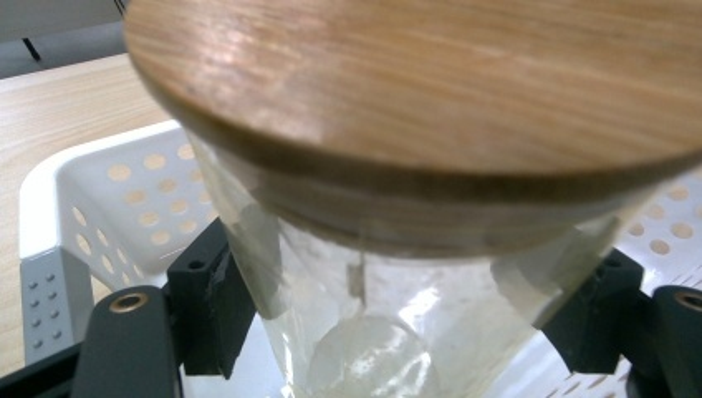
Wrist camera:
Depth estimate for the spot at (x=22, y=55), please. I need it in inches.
56.4
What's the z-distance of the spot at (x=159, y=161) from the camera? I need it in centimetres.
15.5
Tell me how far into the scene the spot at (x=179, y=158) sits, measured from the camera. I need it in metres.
0.159
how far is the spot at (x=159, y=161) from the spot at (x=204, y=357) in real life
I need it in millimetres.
111
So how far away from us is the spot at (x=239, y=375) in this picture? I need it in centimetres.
15.7
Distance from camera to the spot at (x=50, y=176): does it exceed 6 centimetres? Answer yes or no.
yes
